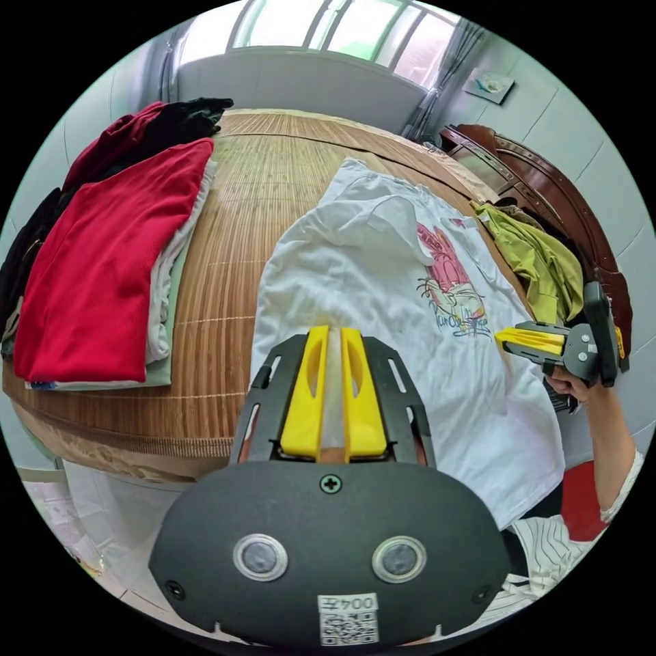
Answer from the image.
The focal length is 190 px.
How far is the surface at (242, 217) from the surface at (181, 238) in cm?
10.8 centimeters.
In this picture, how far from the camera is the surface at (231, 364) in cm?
17.3 centimeters.
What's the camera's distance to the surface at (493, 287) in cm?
37.6 centimeters.
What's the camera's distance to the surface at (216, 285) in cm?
20.2 centimeters.
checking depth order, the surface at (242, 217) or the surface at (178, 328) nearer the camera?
The surface at (178, 328).
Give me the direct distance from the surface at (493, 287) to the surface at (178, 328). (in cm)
62.6 centimeters.
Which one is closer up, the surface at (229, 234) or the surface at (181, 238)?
The surface at (181, 238).
